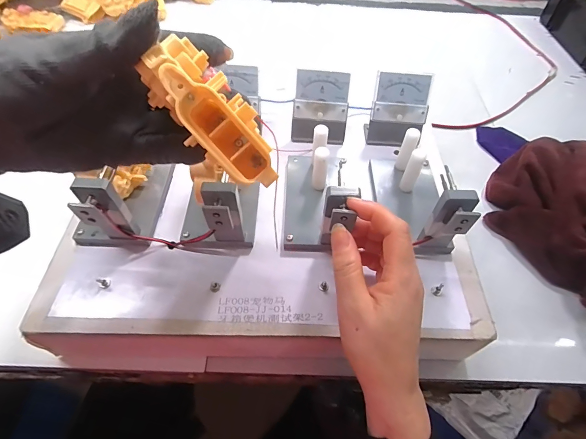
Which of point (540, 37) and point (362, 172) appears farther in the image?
point (540, 37)

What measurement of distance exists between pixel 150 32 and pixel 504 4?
966 mm

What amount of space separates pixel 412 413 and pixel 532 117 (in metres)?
0.554

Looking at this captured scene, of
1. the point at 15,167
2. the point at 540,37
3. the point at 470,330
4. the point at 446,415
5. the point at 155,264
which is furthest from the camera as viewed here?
the point at 540,37

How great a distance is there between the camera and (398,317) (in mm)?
235

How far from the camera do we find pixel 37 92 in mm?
174

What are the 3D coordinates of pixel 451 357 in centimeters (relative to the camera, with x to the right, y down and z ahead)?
(15.6, 13.6, 33.2)

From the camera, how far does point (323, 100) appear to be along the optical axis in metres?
0.396

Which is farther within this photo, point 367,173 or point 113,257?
point 367,173

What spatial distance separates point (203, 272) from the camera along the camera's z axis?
0.324 meters

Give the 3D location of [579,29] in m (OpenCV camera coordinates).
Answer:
(0.572, -0.379, 0.666)

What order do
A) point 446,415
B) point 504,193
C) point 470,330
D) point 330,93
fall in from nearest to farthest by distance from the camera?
point 470,330 → point 330,93 → point 504,193 → point 446,415

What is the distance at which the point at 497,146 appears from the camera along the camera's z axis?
1.708 ft

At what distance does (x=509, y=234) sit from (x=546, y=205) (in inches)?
2.31

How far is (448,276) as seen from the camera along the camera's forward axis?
323 mm

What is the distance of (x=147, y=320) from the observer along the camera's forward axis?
0.972ft

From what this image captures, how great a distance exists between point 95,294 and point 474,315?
33.5 centimetres

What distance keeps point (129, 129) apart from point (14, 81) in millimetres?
59

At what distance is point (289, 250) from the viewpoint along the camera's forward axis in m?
0.336

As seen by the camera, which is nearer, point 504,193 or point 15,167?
point 15,167

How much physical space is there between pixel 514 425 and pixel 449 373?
37.9 centimetres

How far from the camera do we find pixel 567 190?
41.1cm

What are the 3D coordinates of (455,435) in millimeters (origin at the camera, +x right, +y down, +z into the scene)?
(273, 362, 567)
